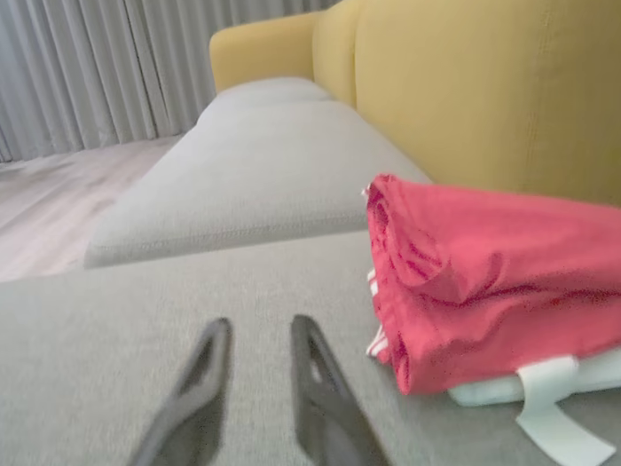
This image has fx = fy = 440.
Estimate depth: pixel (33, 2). 3192 millimeters.
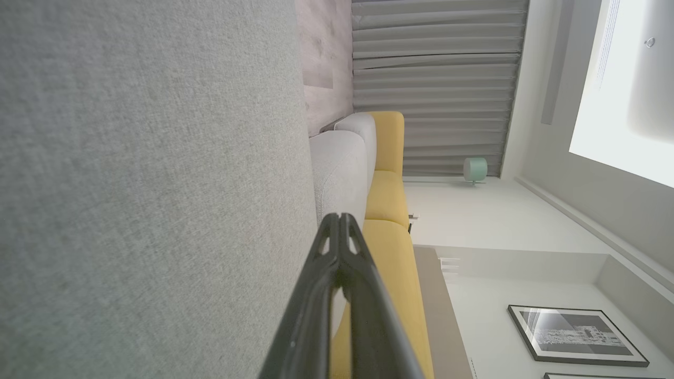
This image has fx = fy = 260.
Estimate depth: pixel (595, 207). 2220 millimeters.
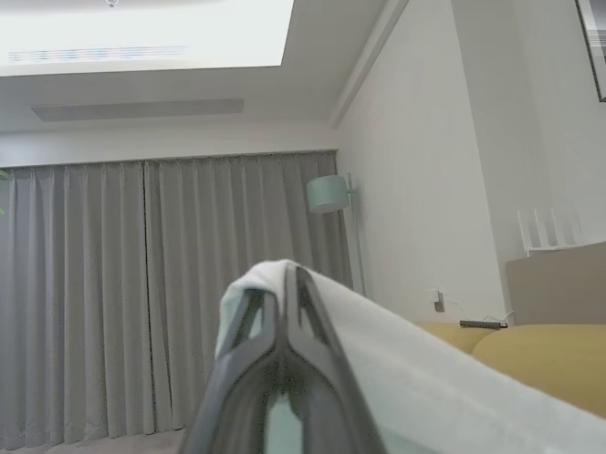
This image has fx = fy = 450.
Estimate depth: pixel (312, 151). 3713 millimeters.
